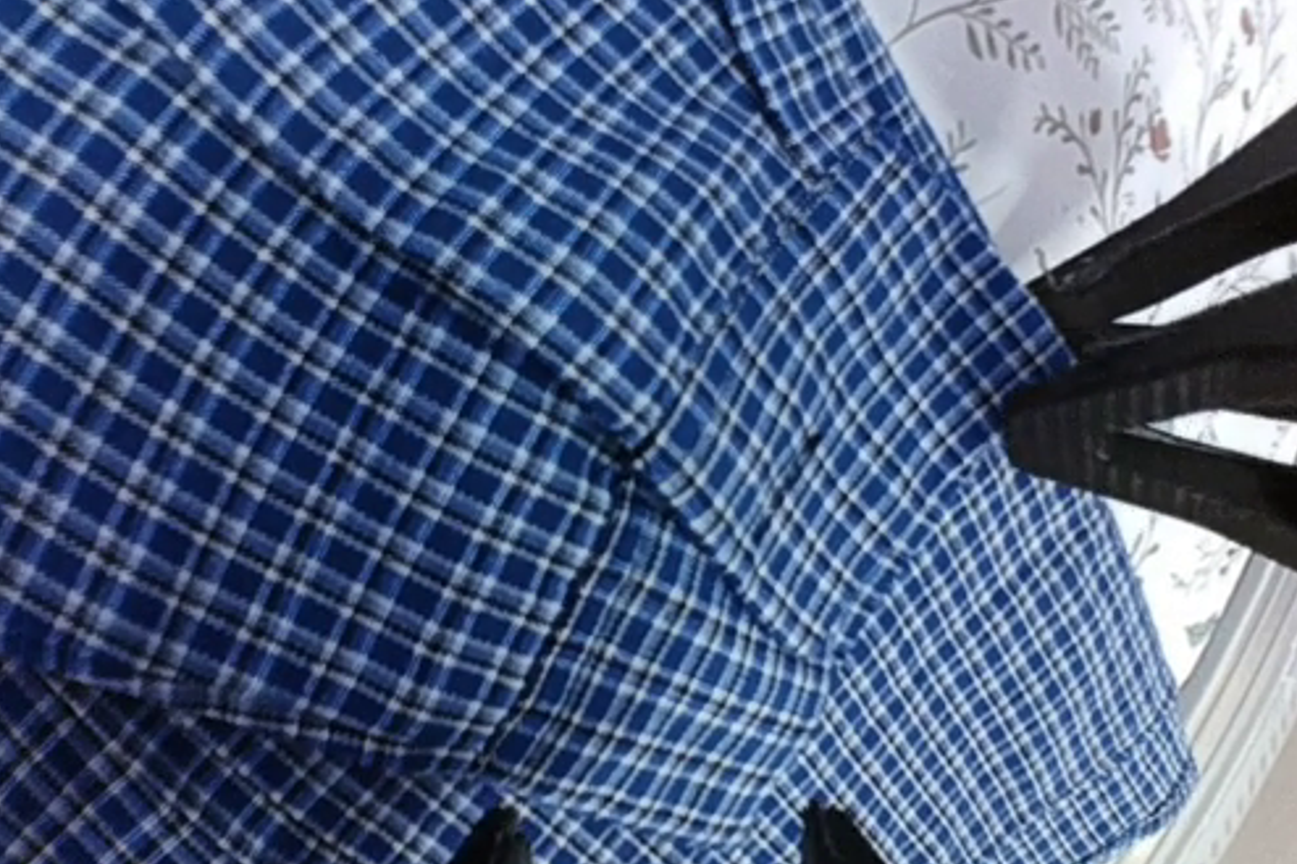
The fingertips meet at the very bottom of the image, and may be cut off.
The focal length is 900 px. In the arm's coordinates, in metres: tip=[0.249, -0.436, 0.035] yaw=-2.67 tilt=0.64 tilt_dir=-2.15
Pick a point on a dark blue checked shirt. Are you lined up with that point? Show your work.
Dark blue checked shirt: pixel (437, 337)
Going straight down, the gripper lands at: (592, 776)
Offset right in the picture ≈ -0.016 m
Offset up in the picture ≈ 0.056 m
Picture right, in the arm's axes = (cos(yaw), sin(yaw)) = (cos(-2.67), sin(-2.67)) = (-0.891, -0.454)
Picture up, in the arm's axes = (-sin(yaw), cos(yaw)) = (0.454, -0.891)
Move = offset right × picture right + offset up × picture up = -0.016 × (-0.891, -0.454) + 0.056 × (0.454, -0.891) = (0.040, -0.043) m
New position = tip + move = (0.249, -0.436) + (0.040, -0.043) = (0.289, -0.479) m
Length of the move = √(0.040² + (-0.043)²) = 0.059 m
Lined up (within 0.02 m)? 0.059 ≥ 0.02, so no
